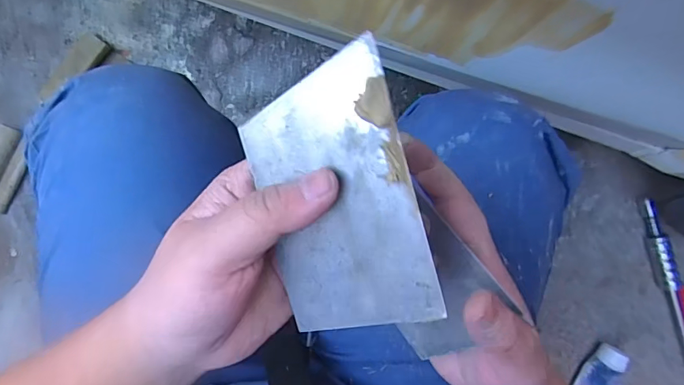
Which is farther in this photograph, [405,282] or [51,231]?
[51,231]

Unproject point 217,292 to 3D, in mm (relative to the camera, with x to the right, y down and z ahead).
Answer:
(-52, 42, 193)

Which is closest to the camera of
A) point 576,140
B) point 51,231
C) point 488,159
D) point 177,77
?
point 488,159

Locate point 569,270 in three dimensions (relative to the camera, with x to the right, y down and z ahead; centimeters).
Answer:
(38.7, 13.2, 78.1)

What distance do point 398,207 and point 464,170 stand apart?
0.527 feet

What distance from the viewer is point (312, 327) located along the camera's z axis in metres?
0.223

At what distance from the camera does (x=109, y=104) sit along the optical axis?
36.6 cm

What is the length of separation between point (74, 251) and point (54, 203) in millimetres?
44

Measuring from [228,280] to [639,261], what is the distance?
81.3 centimetres

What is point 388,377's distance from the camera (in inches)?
14.36

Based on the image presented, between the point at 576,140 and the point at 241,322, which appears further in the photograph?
the point at 576,140

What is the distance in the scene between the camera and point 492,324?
0.201m

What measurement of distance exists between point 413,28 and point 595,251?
56.3 cm

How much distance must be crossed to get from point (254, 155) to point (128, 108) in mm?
204

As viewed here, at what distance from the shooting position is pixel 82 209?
361mm

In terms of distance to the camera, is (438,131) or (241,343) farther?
(438,131)

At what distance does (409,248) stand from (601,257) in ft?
2.347

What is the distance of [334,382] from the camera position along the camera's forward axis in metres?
0.388

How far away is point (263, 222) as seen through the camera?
0.621ft

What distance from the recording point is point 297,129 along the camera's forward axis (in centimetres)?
20.7

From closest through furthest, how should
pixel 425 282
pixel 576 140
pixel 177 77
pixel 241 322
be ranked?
1. pixel 425 282
2. pixel 241 322
3. pixel 177 77
4. pixel 576 140

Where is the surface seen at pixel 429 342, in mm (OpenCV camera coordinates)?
(52, 88, 269)

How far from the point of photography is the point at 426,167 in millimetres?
255
